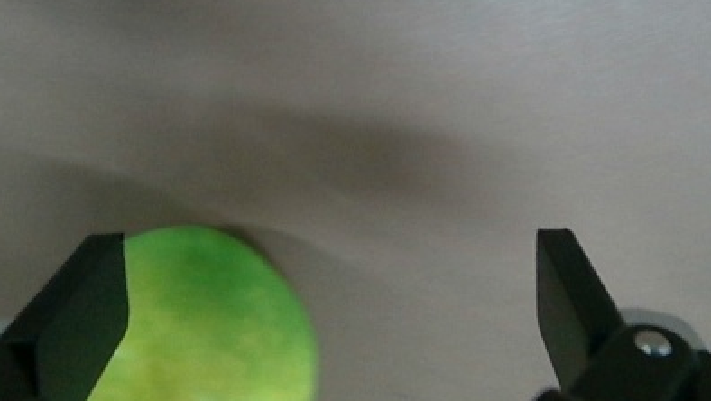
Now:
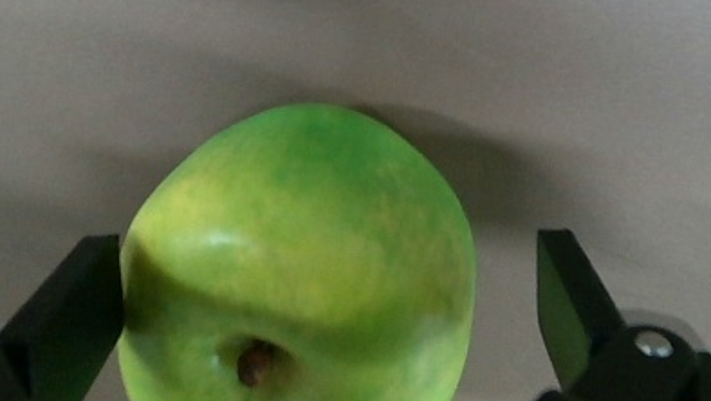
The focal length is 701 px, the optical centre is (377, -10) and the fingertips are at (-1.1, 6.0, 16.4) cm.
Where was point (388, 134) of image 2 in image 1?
[254, 258]
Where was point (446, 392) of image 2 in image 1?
out of view
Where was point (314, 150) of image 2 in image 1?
[196, 273]
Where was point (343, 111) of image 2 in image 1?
[218, 234]
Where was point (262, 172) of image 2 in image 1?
[152, 293]
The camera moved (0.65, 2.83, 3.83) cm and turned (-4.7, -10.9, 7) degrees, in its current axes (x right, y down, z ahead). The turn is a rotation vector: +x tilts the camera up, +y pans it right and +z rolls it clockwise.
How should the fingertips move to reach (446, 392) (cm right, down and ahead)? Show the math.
Same point in image 1: out of view, so can't triangulate
Depth by eye ≈ 14.7 cm
Right of the camera = (x - centre x) × depth / focal length = (446 - 377) × 14.7 / 701 = 1.4 cm
Down from the camera = (y - centre y) × depth / focal length = (392 - (-10)) × 14.7 / 701 = 8.4 cm
From the fingertips = (right, down, depth) - fingertips = (1.4, 8.4, 14.7) - (-1.1, 6.0, 16.4) = (2.5, 2.4, -1.7) cm
Between the fingers? no
